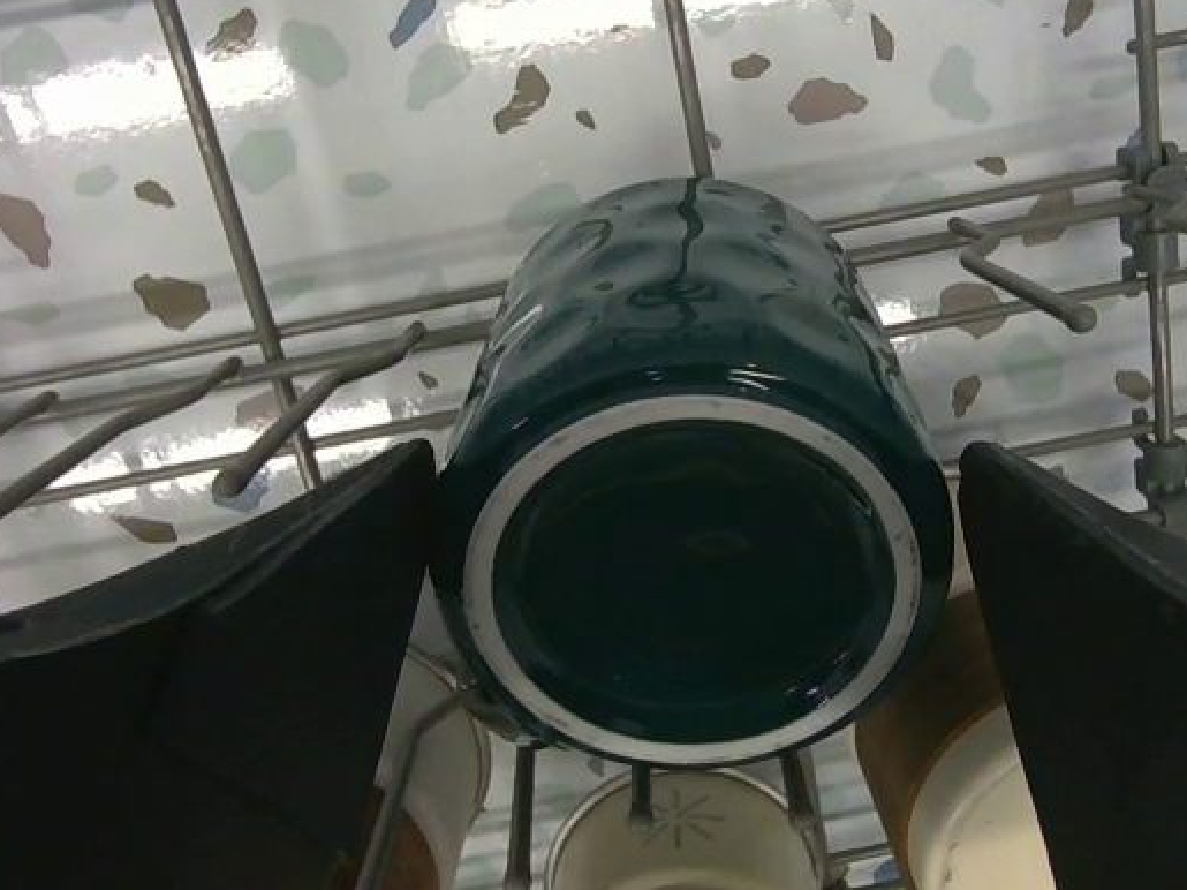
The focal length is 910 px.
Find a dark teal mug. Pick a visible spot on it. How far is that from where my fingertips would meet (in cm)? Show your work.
Where the fingertips would meet: at (696, 464), depth ≈ 14.9 cm
Dark teal mug: at (694, 554), depth ≈ 13.1 cm
Forward = object depth − fingertip depth = 13.1 − 14.9 = -1.8 cm
Right of the fingertips ≈ 0.0 cm
Down from the fingertips ≈ 1.1 cm
Distance = √(forward² + right² + down²) = √((-1.8)² + 0.0² + 1.1²) = 2.1 cm
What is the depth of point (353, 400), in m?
0.257
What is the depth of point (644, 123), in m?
0.243
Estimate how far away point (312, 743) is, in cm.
10.2
